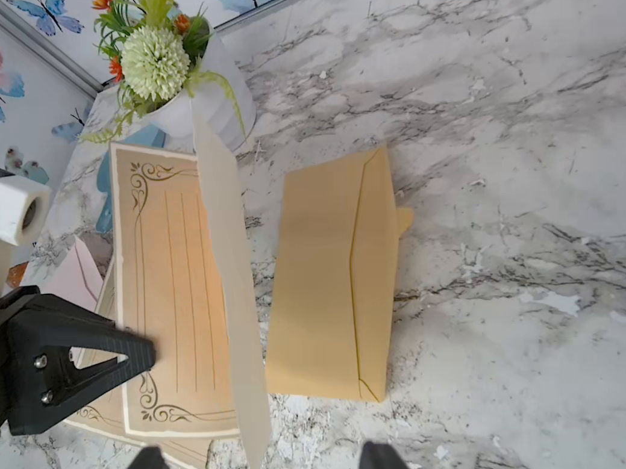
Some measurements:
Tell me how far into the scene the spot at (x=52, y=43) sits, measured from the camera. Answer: Around 77.7 cm.
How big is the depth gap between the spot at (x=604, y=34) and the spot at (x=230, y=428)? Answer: Around 12.0 cm.
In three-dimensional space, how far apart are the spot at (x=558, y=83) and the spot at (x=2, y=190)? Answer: Around 39.6 cm.
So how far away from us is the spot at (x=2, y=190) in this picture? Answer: Around 18.0 cm.
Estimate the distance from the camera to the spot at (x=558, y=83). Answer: Around 35.5 cm.
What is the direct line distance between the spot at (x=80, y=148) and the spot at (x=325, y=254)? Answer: Around 65.3 cm.
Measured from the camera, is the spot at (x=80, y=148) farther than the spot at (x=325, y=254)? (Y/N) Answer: Y.
